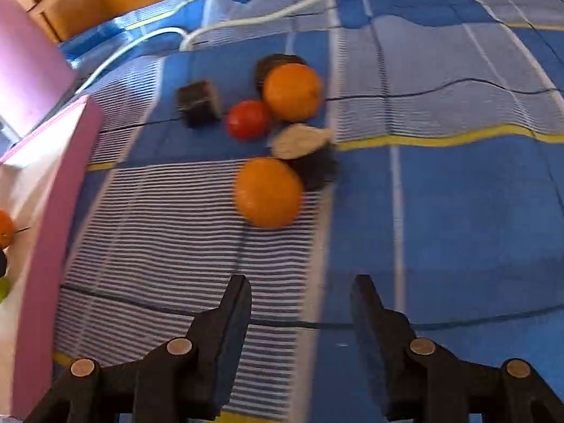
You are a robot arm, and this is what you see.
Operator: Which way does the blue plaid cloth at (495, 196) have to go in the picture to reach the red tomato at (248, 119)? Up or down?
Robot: up
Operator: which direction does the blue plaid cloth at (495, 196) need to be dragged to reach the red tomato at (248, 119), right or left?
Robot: left
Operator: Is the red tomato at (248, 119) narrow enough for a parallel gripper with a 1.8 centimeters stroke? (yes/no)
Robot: No.
